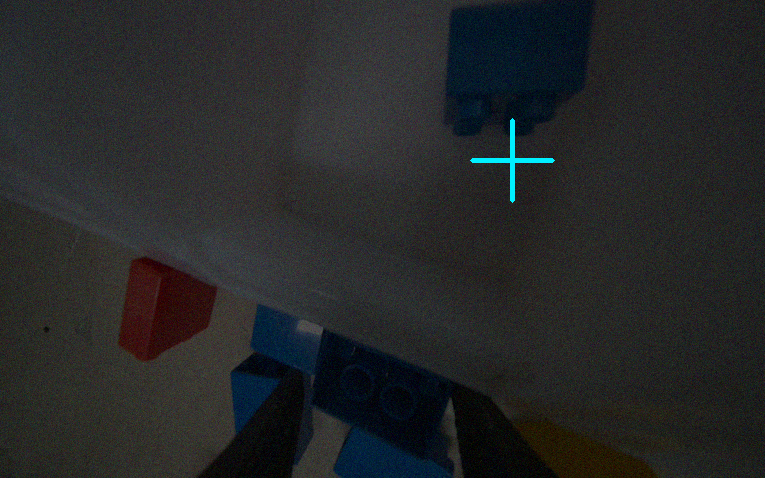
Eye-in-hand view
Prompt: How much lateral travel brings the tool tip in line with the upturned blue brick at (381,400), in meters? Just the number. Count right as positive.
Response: 0.002

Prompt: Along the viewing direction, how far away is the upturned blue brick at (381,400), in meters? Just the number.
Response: 0.099

